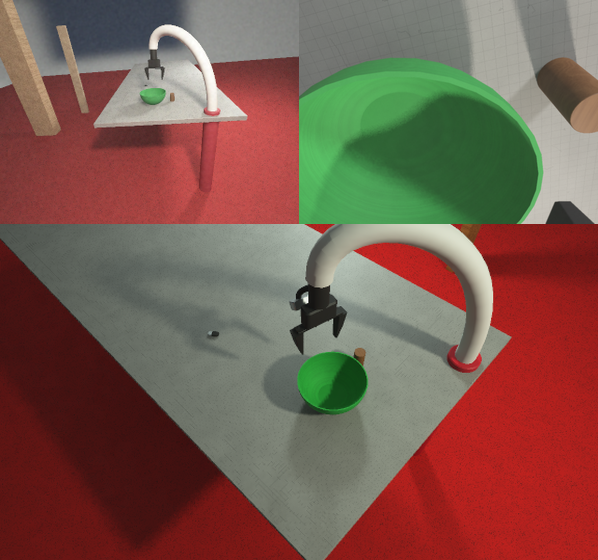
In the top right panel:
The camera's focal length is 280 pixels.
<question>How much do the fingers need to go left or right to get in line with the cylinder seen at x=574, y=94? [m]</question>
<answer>0.110 to the right</answer>
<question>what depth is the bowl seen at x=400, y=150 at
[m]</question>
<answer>0.264</answer>
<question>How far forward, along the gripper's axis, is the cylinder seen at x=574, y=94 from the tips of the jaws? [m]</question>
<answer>0.099</answer>
